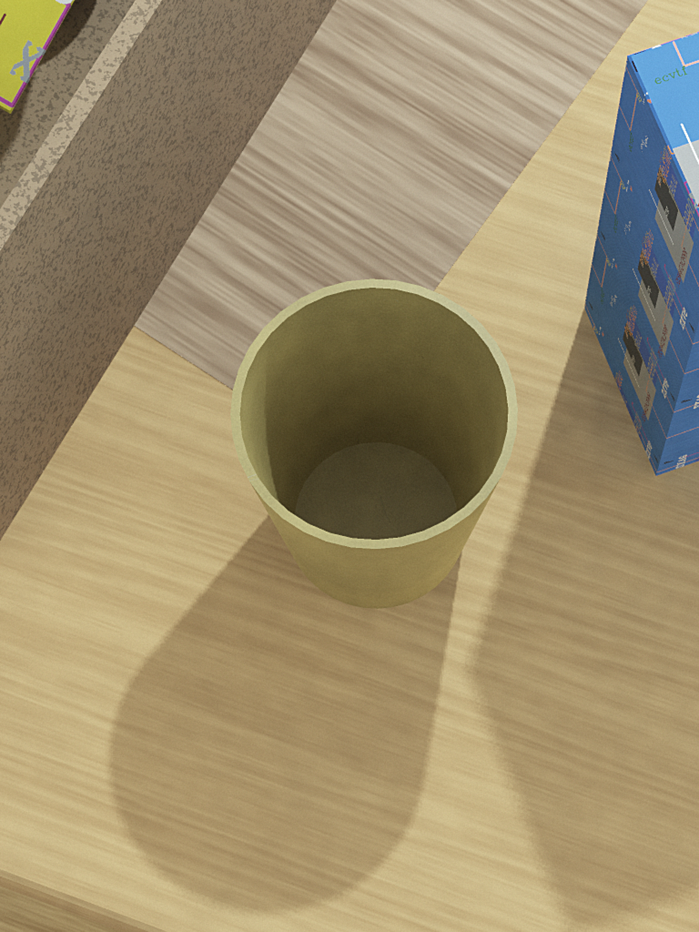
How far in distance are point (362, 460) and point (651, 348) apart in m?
0.121

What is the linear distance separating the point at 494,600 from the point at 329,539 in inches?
5.05

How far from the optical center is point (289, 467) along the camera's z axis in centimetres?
96.4

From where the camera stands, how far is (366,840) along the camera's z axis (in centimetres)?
95.0

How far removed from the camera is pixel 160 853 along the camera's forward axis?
0.949 metres

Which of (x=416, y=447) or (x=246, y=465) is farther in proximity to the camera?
(x=416, y=447)

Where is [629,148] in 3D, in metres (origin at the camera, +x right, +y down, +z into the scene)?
(0.087, -0.099, 0.862)

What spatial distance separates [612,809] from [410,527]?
12.2 centimetres

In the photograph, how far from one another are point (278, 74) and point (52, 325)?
6.40 inches

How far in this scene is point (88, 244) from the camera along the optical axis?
36.05 inches

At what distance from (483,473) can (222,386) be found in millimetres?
126

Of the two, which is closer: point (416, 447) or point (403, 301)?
point (403, 301)

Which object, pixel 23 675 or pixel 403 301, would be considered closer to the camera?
pixel 403 301

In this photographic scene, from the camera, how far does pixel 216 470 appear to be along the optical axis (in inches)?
39.14

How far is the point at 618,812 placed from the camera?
95.2 cm

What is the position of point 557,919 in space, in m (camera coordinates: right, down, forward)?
(0.070, 0.154, 0.940)

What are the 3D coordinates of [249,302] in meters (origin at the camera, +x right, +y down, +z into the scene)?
(-0.036, -0.060, 1.015)

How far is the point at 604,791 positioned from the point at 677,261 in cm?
20.3

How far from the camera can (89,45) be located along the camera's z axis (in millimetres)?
1047

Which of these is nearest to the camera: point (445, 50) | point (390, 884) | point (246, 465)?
point (246, 465)

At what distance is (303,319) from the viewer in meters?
0.897

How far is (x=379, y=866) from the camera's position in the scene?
947 mm

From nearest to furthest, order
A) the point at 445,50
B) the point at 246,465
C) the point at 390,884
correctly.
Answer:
the point at 246,465
the point at 390,884
the point at 445,50
